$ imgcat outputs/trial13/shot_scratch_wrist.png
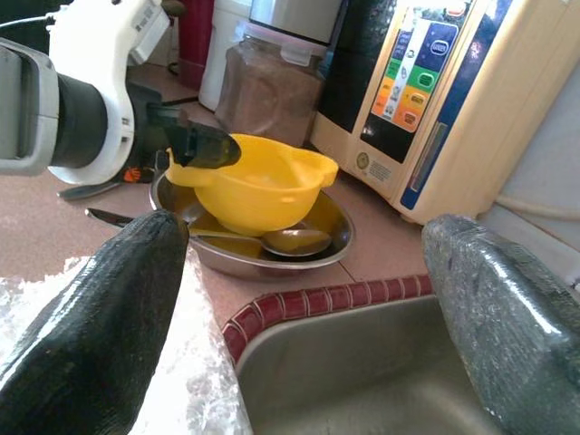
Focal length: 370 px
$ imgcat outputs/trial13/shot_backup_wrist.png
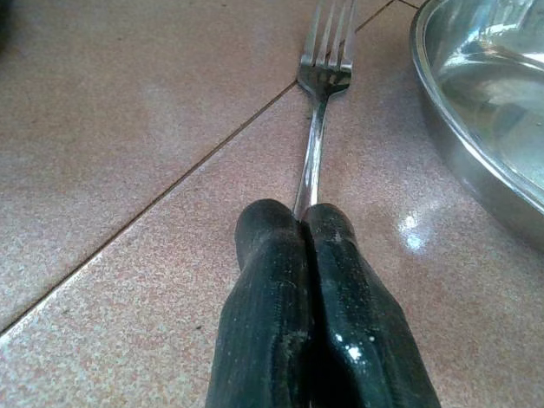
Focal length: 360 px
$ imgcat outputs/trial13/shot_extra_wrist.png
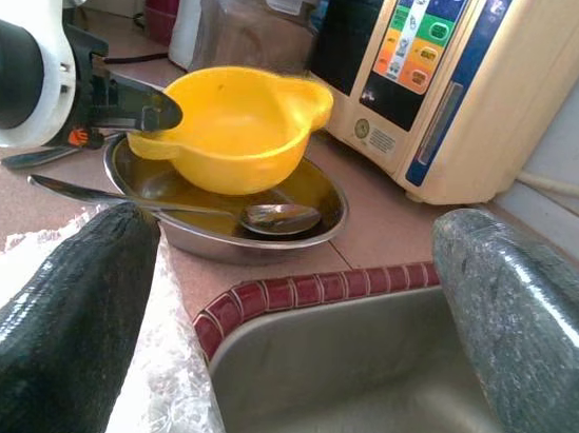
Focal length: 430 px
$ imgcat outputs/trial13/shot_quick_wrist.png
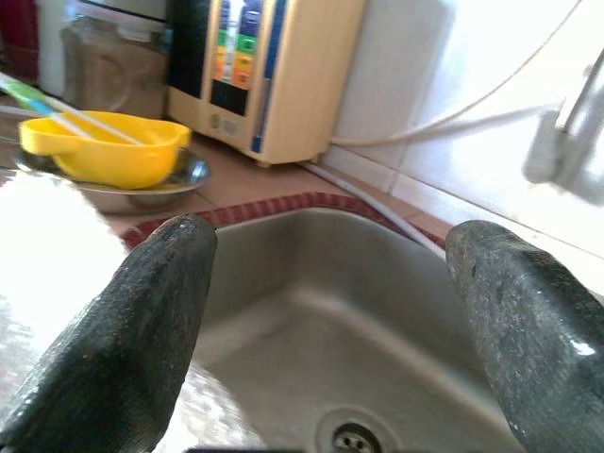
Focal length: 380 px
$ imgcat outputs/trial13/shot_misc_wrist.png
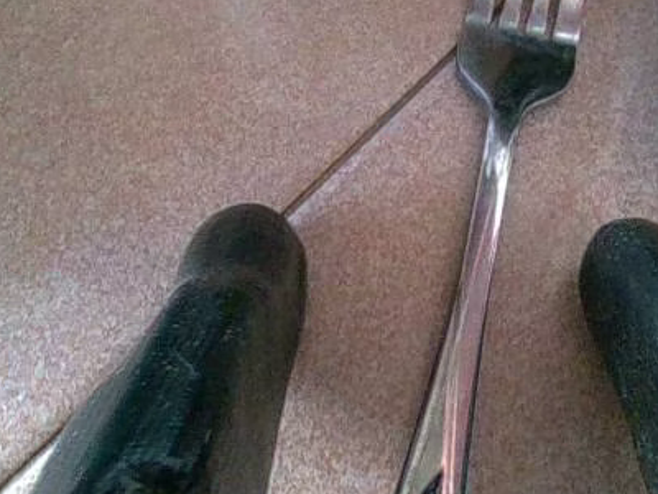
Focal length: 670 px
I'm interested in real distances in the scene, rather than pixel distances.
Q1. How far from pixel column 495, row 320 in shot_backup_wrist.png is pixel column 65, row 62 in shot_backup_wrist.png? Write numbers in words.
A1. one hundred eighty-four millimetres

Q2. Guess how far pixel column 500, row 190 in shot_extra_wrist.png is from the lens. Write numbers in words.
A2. four hundred thirty-five millimetres

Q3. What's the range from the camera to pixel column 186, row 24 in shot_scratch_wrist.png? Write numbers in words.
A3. six hundred twenty-three millimetres

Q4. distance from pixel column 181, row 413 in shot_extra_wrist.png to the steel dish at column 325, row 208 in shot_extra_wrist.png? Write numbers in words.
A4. one hundred ninety-eight millimetres

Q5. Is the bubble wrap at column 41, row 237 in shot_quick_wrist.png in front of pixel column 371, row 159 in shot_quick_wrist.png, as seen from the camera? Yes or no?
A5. yes

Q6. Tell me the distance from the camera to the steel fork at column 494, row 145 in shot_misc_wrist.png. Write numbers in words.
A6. one hundred sixteen millimetres

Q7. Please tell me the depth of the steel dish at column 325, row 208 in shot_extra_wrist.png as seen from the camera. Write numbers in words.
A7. three hundred millimetres

